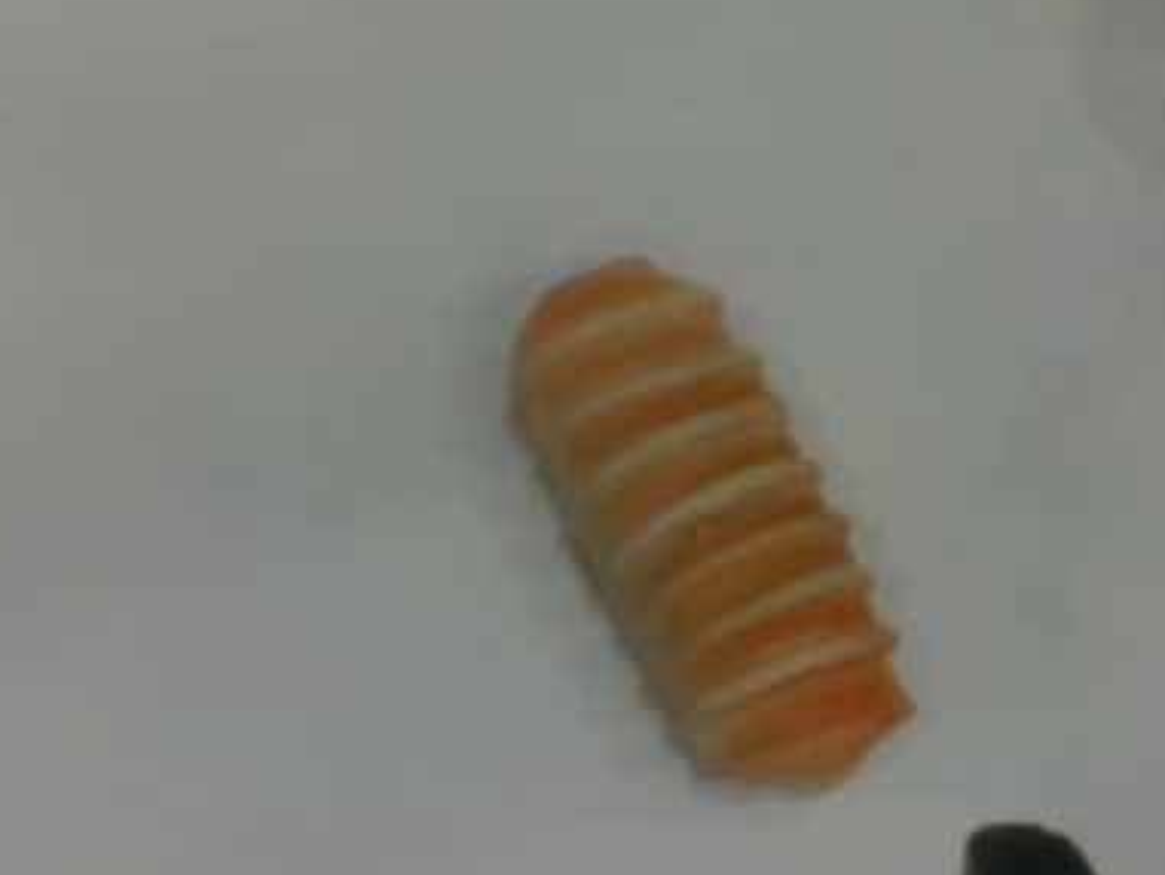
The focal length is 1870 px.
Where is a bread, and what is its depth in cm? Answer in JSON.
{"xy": [707, 530], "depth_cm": 45.9}
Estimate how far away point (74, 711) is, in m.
0.48
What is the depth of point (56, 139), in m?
0.53
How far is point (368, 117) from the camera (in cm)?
54.0
